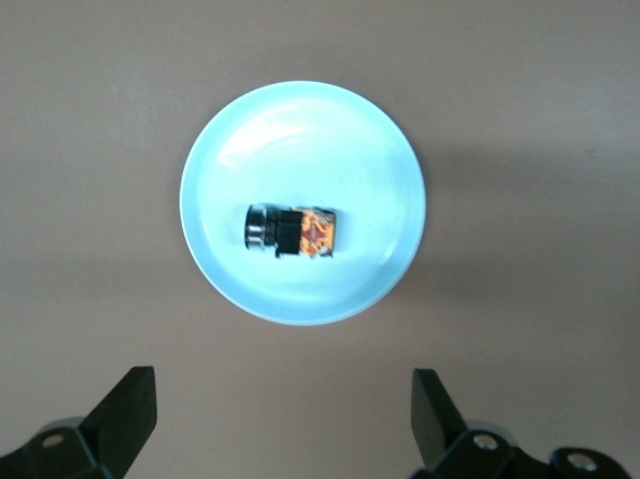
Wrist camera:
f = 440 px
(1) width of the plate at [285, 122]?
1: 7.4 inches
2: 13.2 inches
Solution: 1: 7.4 inches
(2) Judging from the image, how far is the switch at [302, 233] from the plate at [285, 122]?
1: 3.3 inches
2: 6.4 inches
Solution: 1: 3.3 inches
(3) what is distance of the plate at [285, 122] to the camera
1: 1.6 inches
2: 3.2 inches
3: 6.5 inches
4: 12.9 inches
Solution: 4: 12.9 inches
